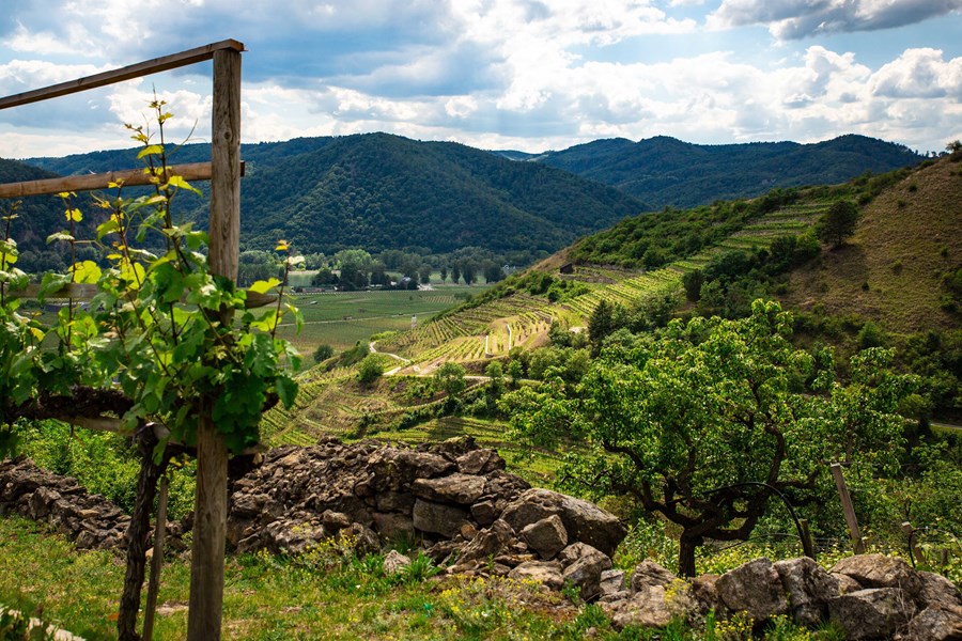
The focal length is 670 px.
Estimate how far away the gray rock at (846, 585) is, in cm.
578.9
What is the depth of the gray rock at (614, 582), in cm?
647.3
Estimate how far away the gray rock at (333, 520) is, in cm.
889.1
